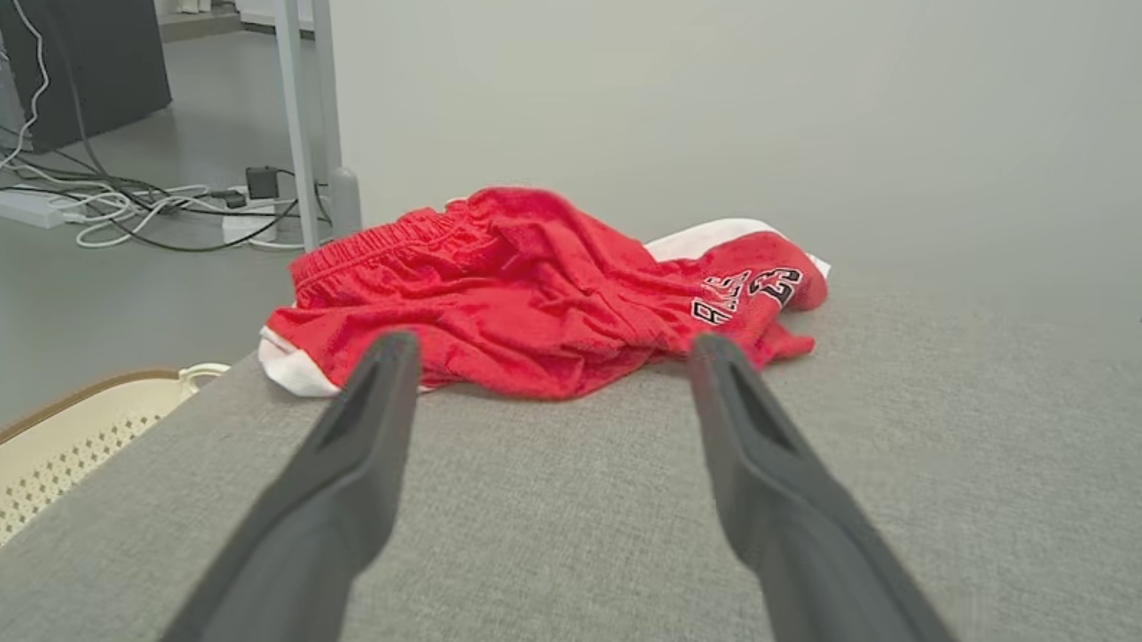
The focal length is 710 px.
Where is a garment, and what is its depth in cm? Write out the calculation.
Location: (534, 291)
Edges: (294, 288), (825, 300)
Size in pixels = sqrt((825 - 294)**2 + (300 - 288)**2) = 531 px
Actual size ~ 30.5 cm
Depth = focal length * actual size / size in pixels = 710 * 30.5 / 531 = 40.8 cm
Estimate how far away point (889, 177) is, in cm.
74.0
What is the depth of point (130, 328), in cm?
109.0
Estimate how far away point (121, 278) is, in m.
1.231
